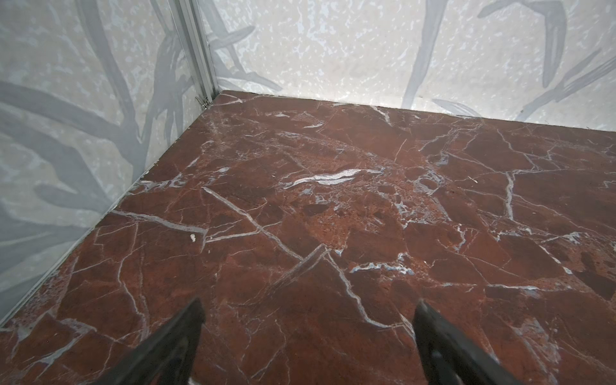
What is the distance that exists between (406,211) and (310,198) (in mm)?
105

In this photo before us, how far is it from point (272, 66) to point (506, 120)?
0.42 m

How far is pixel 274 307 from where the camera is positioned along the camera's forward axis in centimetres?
16.8

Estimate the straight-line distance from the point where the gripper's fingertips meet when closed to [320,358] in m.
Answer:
0.08

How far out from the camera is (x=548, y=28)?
12.34 inches

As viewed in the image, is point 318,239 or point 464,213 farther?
point 464,213

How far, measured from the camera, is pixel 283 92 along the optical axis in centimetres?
43.5

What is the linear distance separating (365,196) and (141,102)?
13.34 inches

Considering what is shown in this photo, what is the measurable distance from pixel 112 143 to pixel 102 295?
0.20m

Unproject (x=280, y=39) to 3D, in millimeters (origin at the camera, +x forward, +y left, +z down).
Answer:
(375, 46, -247)

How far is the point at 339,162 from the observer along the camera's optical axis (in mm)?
283

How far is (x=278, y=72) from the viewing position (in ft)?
1.35

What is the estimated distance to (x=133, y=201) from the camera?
232mm

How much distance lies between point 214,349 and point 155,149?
0.32 m

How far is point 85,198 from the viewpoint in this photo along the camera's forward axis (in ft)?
0.84

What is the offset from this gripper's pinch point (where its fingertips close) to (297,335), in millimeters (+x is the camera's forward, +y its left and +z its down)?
(63, 6, 46)

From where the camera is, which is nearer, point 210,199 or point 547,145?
point 210,199

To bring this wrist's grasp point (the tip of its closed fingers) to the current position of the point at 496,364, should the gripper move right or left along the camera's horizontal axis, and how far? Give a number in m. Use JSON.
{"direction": "right", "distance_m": 0.055}

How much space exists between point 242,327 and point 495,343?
0.18 meters

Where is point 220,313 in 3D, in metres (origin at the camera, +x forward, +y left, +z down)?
(0.165, 0.066, 0.086)

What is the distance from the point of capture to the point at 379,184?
0.845 feet

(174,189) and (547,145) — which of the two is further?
(547,145)

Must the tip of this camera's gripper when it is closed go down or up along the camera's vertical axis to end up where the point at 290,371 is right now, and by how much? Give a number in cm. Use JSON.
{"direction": "down", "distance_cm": 6.0}

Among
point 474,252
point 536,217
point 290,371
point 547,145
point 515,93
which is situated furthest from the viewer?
point 515,93

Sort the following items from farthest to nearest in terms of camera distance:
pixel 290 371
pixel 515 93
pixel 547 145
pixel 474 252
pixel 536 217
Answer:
pixel 515 93, pixel 547 145, pixel 536 217, pixel 474 252, pixel 290 371

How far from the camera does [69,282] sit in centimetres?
17.6

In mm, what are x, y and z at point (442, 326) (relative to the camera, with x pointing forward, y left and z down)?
(76, -48, 44)
